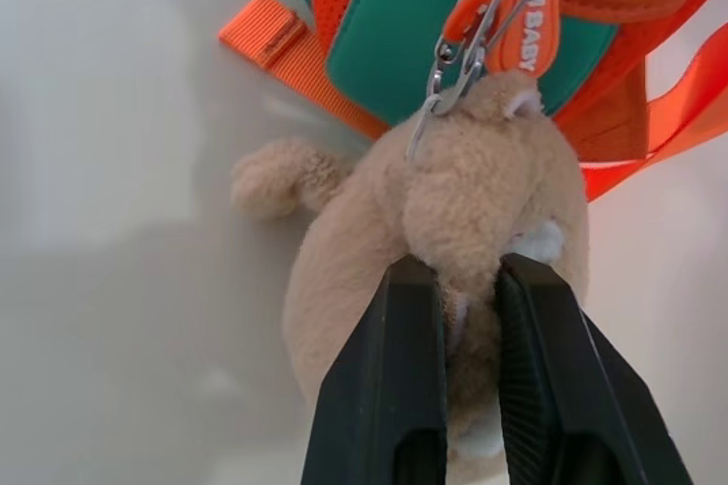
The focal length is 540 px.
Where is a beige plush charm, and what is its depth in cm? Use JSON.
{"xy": [489, 188], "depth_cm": 8.8}
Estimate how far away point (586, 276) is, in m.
0.109
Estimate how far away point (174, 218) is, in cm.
15.6
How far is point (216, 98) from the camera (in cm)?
17.4
